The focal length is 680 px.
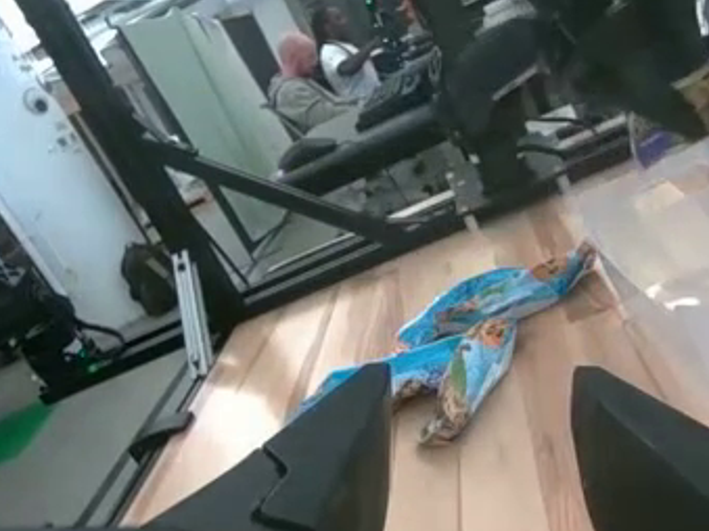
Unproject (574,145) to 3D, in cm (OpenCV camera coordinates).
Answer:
(25.3, -13.8, 75.9)

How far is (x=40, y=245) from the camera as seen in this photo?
12.439ft

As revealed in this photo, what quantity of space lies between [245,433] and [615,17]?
1.339ft

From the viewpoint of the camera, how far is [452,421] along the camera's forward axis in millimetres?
398

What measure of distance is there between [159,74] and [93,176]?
86.1cm

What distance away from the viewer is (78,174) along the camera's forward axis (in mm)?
3946

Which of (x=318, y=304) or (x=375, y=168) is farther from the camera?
(x=375, y=168)

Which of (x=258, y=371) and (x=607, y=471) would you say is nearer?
(x=607, y=471)

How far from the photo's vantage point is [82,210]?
12.916 ft

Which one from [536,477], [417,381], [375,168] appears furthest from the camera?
[375,168]

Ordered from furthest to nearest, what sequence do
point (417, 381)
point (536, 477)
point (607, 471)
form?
1. point (417, 381)
2. point (536, 477)
3. point (607, 471)

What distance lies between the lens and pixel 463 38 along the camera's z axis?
2.166 feet

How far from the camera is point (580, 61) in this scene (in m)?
0.343

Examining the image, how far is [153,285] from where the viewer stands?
4.174 m

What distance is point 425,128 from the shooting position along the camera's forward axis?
3.792 ft

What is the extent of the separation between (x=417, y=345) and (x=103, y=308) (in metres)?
3.774

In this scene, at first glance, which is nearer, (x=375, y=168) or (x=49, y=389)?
(x=49, y=389)

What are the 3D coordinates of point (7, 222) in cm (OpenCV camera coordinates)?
(-180.6, -22.3, 371.7)

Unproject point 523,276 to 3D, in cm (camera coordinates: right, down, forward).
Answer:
(13.5, 0.9, 52.8)

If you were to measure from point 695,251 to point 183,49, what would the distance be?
446.2 centimetres

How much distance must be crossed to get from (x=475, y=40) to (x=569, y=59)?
31.5 centimetres

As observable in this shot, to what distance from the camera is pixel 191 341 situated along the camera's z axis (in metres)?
0.744

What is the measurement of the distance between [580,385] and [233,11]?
4.528 meters
